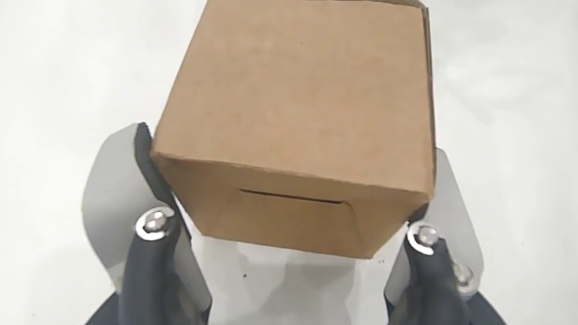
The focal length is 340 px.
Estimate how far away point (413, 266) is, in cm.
8.1
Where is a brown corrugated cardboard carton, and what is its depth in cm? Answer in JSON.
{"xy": [296, 128], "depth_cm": 9.2}
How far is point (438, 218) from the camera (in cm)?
9.2
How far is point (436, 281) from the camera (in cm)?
7.6
